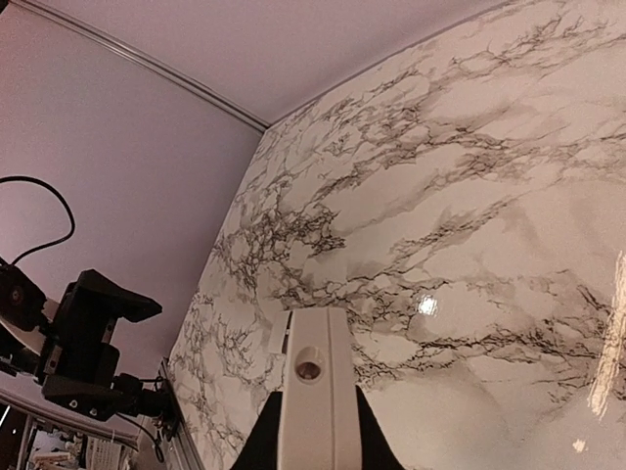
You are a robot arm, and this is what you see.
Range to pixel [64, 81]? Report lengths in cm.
approximately 69.0 cm

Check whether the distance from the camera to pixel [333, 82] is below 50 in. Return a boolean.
true

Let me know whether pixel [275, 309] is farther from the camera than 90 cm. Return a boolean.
false

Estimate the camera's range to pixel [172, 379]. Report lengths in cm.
approximately 70.4 cm

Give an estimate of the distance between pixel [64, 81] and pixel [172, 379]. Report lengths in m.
approximately 0.829 m

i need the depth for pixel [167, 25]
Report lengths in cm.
approximately 64.2 cm

